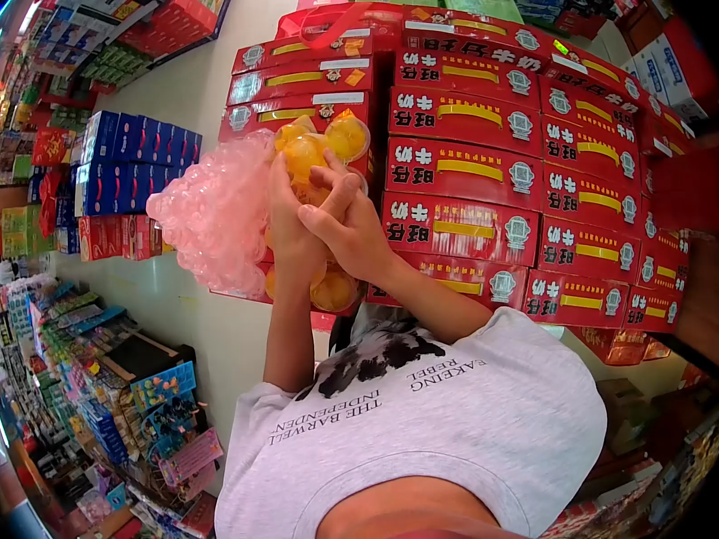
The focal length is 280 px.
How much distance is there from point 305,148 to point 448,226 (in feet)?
0.801

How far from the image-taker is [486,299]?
0.425 metres

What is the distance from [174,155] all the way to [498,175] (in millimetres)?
1784

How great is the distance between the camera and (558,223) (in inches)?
14.93

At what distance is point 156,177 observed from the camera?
125.2cm

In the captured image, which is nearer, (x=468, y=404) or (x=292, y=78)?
(x=468, y=404)

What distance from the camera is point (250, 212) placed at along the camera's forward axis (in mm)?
370

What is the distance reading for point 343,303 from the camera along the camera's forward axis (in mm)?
399

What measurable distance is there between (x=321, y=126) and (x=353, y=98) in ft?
0.216

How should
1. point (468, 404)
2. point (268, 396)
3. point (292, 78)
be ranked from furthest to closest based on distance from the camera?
point (292, 78) > point (268, 396) > point (468, 404)

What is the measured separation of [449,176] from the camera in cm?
40.3

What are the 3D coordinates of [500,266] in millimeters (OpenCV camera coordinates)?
(234, -4, 415)

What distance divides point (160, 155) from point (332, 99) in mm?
1505

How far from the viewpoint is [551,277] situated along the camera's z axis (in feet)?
1.303

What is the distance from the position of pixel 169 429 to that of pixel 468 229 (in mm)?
2125

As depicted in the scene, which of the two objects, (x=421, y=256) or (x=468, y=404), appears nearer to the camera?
(x=468, y=404)

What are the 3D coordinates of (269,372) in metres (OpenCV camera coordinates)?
(-0.124, 0.147, 0.358)

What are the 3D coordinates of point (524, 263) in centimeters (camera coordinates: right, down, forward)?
(27.7, -0.9, 40.4)

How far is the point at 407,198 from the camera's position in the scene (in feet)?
1.386

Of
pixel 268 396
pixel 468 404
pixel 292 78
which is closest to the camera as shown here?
pixel 468 404

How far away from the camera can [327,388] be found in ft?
1.072

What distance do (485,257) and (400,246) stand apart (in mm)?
142
